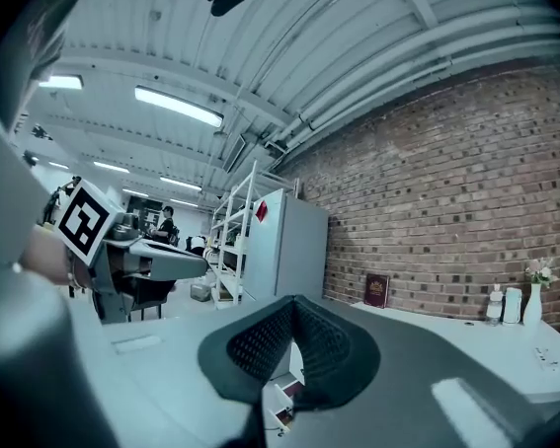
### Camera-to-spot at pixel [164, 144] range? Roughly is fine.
about 2.5 metres

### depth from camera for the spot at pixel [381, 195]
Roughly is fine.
about 1.0 metres

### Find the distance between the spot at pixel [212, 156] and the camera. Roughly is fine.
about 3.0 metres

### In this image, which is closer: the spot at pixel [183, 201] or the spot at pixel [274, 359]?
the spot at pixel [274, 359]

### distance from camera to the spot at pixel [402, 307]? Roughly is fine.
about 0.7 metres

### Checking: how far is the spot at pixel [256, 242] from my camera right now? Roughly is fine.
about 1.2 metres

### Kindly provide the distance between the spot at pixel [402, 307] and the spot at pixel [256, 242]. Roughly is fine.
about 1.2 metres

